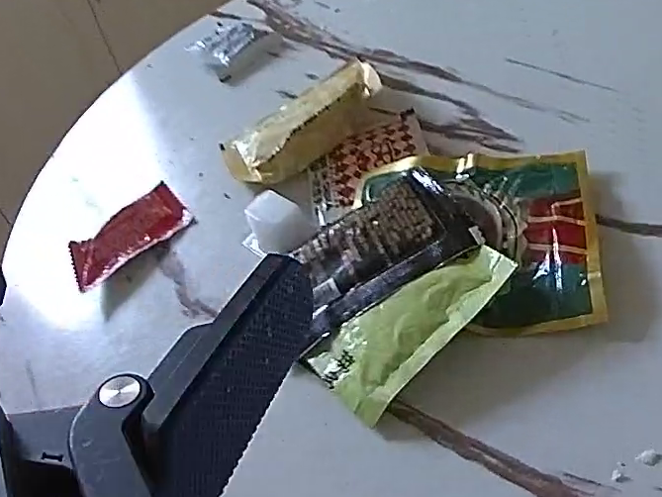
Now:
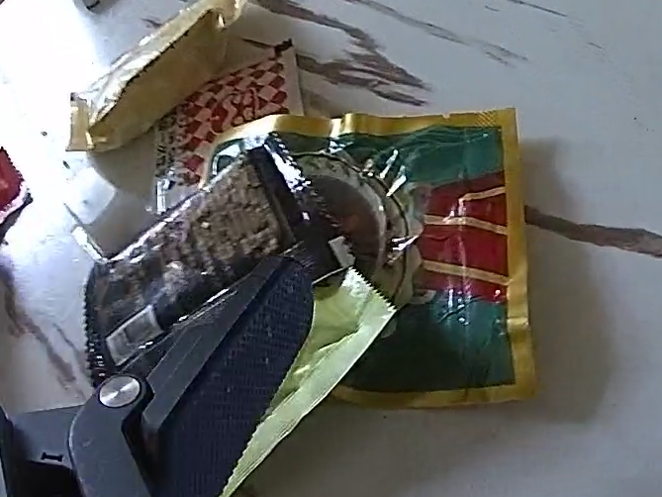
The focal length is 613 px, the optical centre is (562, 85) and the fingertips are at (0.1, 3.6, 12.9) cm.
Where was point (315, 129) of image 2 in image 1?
[445, 165]
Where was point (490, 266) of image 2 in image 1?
[574, 244]
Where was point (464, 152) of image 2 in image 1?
[552, 178]
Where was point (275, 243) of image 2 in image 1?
[431, 231]
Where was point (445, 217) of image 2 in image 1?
[542, 216]
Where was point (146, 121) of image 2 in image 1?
[302, 163]
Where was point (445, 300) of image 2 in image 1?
[544, 266]
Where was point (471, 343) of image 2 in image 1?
[563, 290]
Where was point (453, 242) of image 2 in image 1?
[549, 230]
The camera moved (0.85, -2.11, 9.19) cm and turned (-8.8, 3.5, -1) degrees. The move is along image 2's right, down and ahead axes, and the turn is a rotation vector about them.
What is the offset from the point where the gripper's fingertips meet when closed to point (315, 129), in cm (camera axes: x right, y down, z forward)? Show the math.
Match in image 1: (445, 165)
Lens distortion: too large to triangulate
Depth by eye: about 18.8 cm
Right of the camera: about -8.0 cm
Down from the camera: about 1.4 cm
From the fingertips = (right, down, depth) - fingertips = (-8.0, 1.4, 18.8) - (0.1, 3.6, 12.9) = (-8.1, -2.2, 5.9) cm
Between the fingers? no
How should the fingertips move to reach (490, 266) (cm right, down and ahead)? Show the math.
Match in image 1: (574, 244)
Lens distortion: small
Corrected for the turn = (574, 244) rotated by (8.8, -3.5, 1) degrees = (535, 147)
Shift in y = 147 - 266 = -119 px
Pixels from centre = 147 - 85 = 62 px
Depth = (focal length * move down - pixels from centre * move ahead) / shift = (613 * (-2.11) - 62 * 9.19) / (-119) = (-1293.43 - 569.78) / (-119) = -1863.21 / (-119) = 15.7 cm
Right of the camera: about -1.9 cm
Down from the camera: about 4.8 cm
From the fingertips = (right, down, depth) - fingertips = (-1.9, 4.8, 15.7) - (0.1, 3.6, 12.9) = (-2.0, 1.2, 2.8) cm
Between the fingers? no
